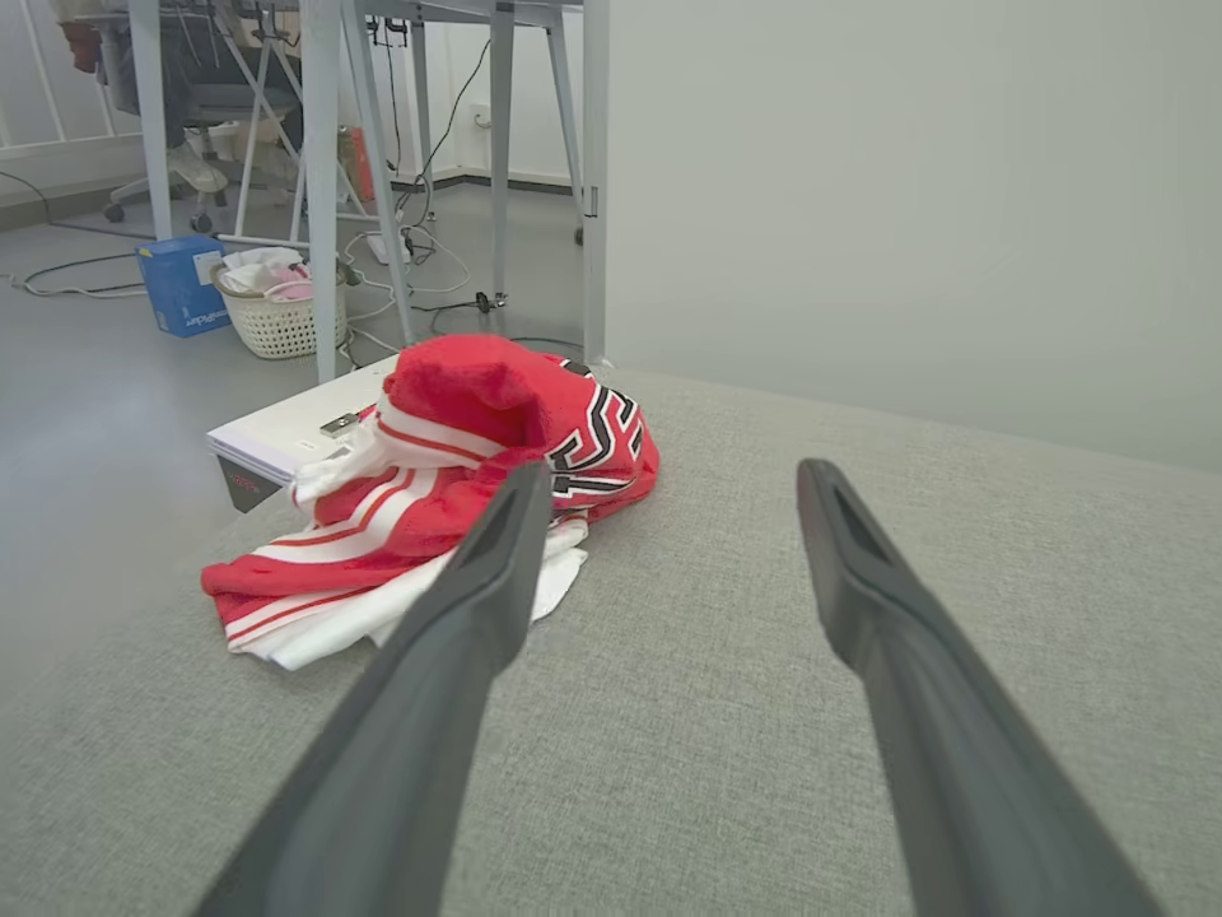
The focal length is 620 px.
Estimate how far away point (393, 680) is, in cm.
6.6
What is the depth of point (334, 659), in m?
0.252
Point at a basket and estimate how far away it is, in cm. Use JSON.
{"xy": [273, 326], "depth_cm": 126.2}
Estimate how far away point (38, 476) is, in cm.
95.9
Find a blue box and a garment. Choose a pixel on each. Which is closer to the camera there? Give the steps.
Blue box: pixel (176, 263), depth: about 133.0 cm
Garment: pixel (493, 405), depth: about 27.0 cm
Compare the depths: 27.0 < 133.0
Closer: garment
